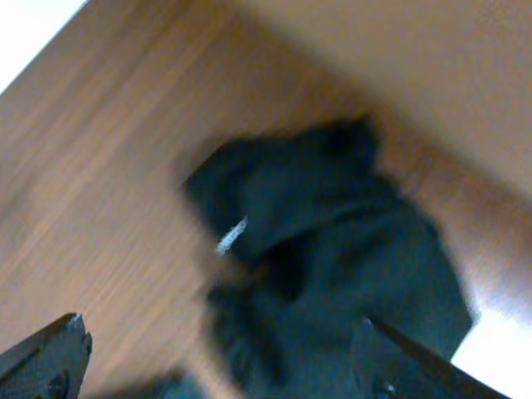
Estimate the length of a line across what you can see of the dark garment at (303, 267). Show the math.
Physical span ≈ 19.6 cm
Edge pixels: (214, 306), (422, 216)
Apparent span = √((422 - 214)² + (306 - 216)²) = 227 px
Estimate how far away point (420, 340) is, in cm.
28.3
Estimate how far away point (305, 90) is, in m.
0.388
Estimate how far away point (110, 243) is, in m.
0.362
